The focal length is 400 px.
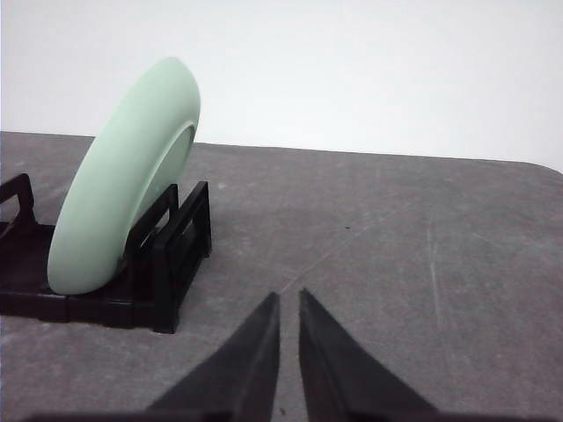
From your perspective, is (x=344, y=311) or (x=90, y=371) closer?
(x=90, y=371)

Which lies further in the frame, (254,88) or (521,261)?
(254,88)

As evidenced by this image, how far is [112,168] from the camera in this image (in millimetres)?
229

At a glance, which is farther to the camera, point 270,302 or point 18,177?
point 18,177

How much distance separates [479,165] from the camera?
2.253 ft

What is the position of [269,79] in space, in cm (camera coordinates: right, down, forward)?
(-3.4, -22.4, 68.5)

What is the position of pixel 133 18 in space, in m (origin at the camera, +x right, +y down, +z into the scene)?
(-0.255, -0.314, 0.654)

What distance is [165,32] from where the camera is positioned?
66.1 centimetres

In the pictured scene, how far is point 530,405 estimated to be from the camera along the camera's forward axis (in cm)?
26.2

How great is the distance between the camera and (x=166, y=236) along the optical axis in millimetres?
284

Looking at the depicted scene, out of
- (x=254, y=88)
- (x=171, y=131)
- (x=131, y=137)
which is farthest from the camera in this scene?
(x=254, y=88)

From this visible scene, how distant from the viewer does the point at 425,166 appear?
2.210ft

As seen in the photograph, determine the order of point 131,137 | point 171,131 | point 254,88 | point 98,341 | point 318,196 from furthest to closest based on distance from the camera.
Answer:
1. point 254,88
2. point 318,196
3. point 98,341
4. point 171,131
5. point 131,137

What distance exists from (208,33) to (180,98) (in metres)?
0.45

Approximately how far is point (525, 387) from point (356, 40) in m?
0.55

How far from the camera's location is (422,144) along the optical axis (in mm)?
719

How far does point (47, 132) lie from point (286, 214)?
53.7cm

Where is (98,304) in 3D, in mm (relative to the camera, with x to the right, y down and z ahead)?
(-145, 72, 303)

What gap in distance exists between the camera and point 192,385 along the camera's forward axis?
0.07 metres

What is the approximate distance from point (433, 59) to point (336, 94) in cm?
16.5

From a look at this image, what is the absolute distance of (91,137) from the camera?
730 millimetres

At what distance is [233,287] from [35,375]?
0.16 metres

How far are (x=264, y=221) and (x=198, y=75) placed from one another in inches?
13.75
